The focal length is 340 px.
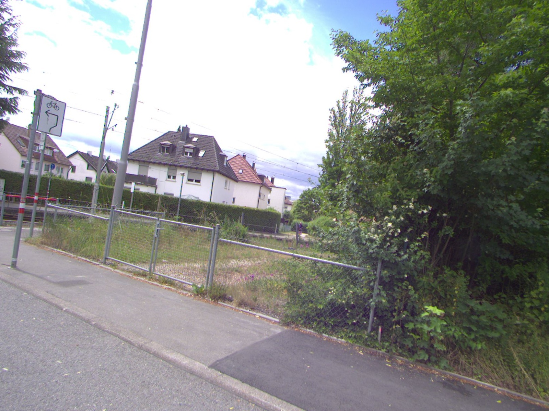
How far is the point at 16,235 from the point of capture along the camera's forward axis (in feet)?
33.0

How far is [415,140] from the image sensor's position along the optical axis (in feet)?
15.8

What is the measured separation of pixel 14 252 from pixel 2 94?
22.6 metres

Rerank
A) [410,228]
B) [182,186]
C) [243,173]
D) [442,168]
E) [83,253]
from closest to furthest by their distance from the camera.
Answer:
[442,168]
[410,228]
[83,253]
[182,186]
[243,173]

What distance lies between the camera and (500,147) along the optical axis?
165 inches

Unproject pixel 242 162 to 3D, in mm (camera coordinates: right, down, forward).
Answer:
(-5406, -6920, 57381)

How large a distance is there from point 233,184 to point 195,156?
8467mm

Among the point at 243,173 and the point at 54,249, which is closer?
the point at 54,249

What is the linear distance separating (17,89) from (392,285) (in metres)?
28.2

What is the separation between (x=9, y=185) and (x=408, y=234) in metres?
26.6

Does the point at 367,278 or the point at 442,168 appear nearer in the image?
the point at 442,168

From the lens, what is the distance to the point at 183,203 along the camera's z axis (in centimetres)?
2943

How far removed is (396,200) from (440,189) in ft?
2.26

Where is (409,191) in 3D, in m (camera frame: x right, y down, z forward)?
(1.76, -0.18, 4.42)

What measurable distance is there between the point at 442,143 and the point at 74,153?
7730cm

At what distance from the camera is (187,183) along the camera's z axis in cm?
4068

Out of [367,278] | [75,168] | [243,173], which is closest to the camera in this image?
[367,278]

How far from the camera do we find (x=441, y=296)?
4196 mm

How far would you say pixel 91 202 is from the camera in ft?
83.4

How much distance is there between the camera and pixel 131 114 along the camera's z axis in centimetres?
1314

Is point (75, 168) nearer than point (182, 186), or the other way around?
point (182, 186)

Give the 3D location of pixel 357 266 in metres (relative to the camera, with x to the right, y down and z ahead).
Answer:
(1.18, 0.84, 4.84)

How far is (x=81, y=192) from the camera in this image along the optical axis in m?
25.0
